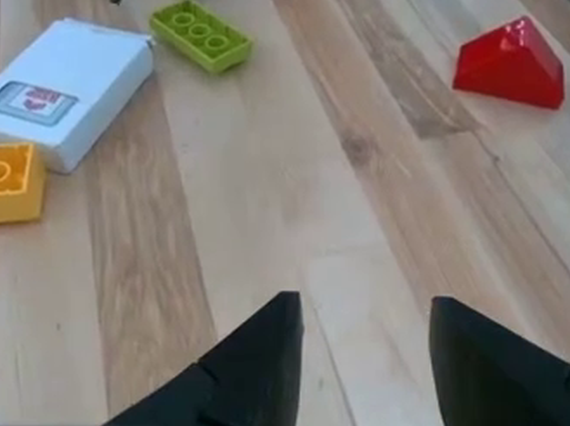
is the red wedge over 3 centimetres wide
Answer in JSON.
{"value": true}
